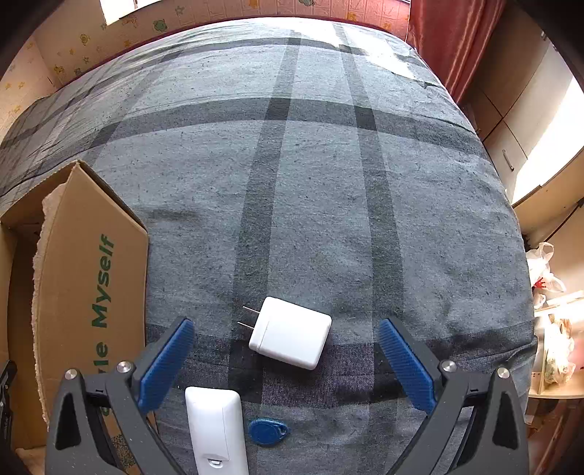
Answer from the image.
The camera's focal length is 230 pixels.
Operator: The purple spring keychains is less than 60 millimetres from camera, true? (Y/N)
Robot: Not found.
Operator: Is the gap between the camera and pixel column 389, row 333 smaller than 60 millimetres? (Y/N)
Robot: N.
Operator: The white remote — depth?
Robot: Approx. 126 millimetres.
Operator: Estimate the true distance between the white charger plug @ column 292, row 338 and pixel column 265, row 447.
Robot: Approx. 105 millimetres.
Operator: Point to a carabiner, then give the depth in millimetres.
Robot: Not found.
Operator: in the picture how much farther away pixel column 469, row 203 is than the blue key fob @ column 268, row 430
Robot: Approx. 66 millimetres.
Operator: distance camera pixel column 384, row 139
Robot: Approx. 236 millimetres.
